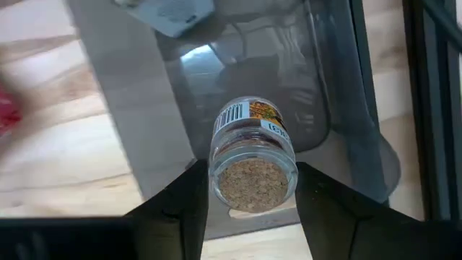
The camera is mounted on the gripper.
Query: I'd like the distance from the camera to the small spice jar located at (253, 167). Answer in inches. Digits only.
Result: 3.7
Query: narrower than 0.6 in, the small spice jar located at (253, 167)? True or false?
Result: false
